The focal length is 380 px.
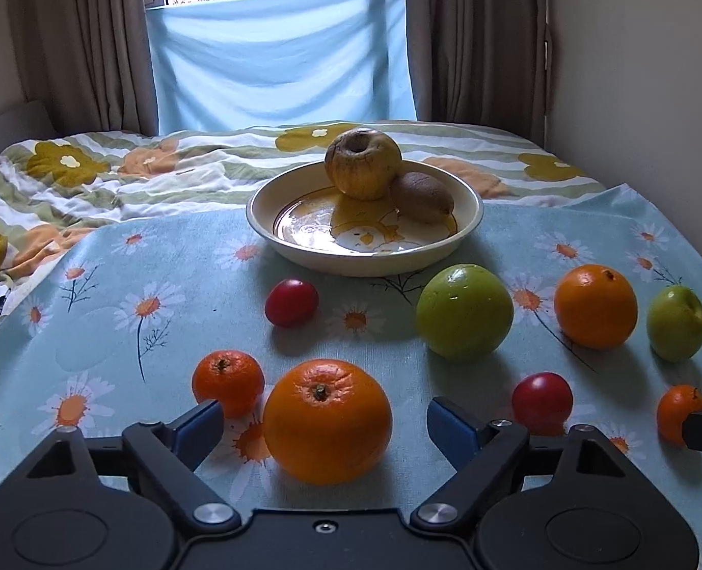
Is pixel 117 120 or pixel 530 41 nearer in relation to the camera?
pixel 530 41

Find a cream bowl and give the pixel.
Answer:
(281, 230)

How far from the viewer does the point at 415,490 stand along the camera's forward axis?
0.501ft

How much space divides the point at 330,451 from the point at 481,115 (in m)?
1.548

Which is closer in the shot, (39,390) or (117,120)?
(39,390)

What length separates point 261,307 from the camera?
0.257m

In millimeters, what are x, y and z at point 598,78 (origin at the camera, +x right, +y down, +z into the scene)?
(802, -679, 893)

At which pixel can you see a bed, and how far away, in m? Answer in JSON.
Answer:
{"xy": [77, 179], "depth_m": 0.930}

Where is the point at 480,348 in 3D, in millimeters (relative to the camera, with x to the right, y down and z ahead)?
(70, 33, 195)

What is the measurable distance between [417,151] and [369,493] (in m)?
0.989

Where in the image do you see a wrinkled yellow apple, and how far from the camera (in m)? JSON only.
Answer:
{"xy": [363, 164], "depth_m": 0.324}

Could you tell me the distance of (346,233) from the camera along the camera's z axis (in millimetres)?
319

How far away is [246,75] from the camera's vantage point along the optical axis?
1386 mm

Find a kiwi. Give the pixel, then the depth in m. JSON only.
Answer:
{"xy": [422, 197], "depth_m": 0.310}

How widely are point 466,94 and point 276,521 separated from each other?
1.580m

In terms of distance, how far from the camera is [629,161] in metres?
0.846

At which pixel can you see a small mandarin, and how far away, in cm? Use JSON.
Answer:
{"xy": [228, 383], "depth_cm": 17.5}

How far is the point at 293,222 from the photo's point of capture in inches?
13.16

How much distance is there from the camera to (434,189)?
1.028 ft

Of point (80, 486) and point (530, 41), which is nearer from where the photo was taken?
point (80, 486)

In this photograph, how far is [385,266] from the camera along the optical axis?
0.815ft

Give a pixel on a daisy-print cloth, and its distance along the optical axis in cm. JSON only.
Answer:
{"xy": [169, 281], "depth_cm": 28.7}

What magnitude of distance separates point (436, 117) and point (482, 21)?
0.473m
